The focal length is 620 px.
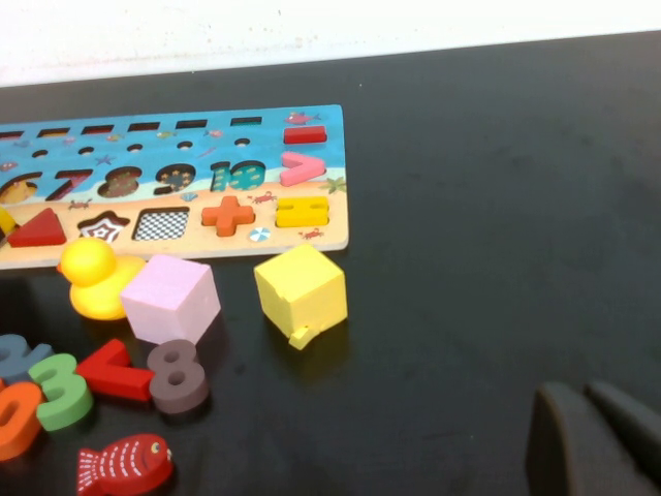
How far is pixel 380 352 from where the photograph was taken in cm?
28.3

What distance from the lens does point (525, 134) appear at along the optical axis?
414mm

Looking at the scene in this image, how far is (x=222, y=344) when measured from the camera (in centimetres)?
29.4

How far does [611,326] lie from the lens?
11.36 inches

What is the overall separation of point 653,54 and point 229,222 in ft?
1.22

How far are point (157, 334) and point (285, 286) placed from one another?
0.07 meters

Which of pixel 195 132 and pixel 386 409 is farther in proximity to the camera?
pixel 195 132

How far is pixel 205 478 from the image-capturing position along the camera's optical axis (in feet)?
0.79

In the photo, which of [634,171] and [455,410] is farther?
[634,171]

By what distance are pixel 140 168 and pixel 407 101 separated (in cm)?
19.6

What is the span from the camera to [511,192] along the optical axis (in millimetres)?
368

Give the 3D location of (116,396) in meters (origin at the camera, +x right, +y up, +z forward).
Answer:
(-0.090, -0.062, 0.274)

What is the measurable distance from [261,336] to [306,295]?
0.04 metres

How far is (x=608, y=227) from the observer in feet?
1.11

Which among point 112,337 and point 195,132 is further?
point 195,132

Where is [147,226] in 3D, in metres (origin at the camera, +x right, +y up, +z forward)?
(-0.100, 0.016, 0.359)

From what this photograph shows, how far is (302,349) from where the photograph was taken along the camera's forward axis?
288mm

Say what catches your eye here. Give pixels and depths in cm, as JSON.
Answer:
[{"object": "board", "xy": [331, 123], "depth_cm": 44.0}, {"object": "black table", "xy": [496, 206], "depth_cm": 35.8}]
